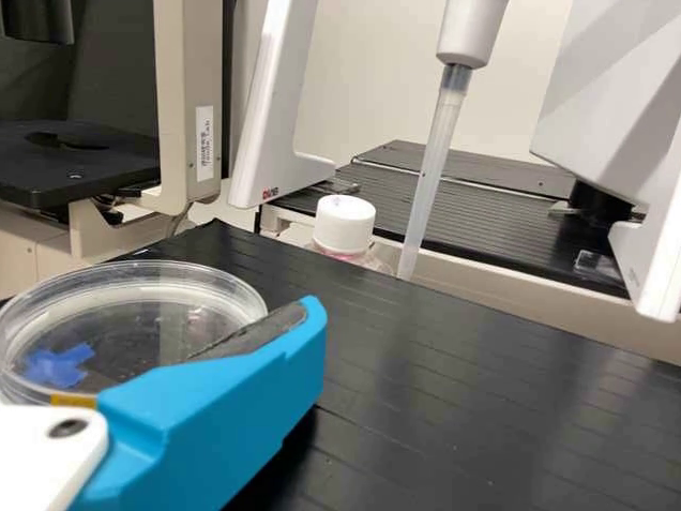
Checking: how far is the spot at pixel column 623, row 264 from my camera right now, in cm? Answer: 28.9
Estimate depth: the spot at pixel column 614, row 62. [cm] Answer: 36.8
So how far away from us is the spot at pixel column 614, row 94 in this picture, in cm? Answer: 35.9
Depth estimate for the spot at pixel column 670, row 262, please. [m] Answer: 0.247
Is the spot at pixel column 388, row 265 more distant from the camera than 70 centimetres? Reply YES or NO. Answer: NO
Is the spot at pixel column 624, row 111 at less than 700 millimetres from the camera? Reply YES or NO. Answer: YES
